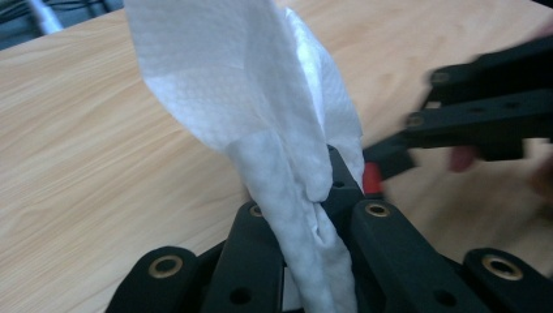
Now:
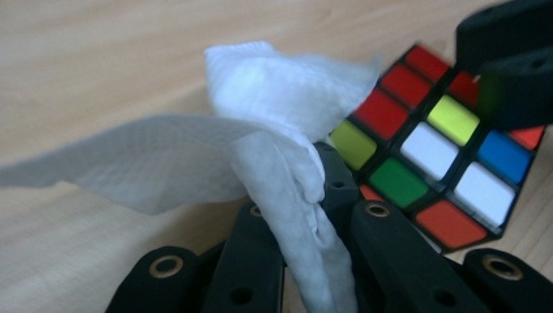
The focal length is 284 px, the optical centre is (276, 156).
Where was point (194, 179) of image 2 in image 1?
hidden
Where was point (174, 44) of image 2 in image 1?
[150, 135]
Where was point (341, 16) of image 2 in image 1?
hidden
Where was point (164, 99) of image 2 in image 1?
[145, 186]
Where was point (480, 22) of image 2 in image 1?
moved
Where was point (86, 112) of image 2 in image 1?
[85, 210]
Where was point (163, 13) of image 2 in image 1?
[140, 108]
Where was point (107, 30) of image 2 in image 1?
[97, 134]
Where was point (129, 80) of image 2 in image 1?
[116, 175]
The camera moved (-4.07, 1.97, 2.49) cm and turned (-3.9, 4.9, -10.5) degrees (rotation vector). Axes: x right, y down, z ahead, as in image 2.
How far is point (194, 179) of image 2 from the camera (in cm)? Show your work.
Match in image 1: hidden, so can't triangulate
Depth by eye: about 9.6 cm
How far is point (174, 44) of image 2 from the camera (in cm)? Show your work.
Match in image 1: (150, 135)
Lens distortion: small
Corrected for the turn = (150, 135) rotated by (3.9, -4.9, 10.5) degrees = (127, 88)
Parallax in x = 127 - 174 = -47 px
Pixels from centre = 127 - 276 = -149 px
Depth = (focal length * move right - pixels from centre * move ahead) / parallax = (284 * (-4.07) - (-149) * 2.49) / (-47) = (-1155.88 - (-371.01)) / (-47) = -784.87 / (-47) = 16.7 cm
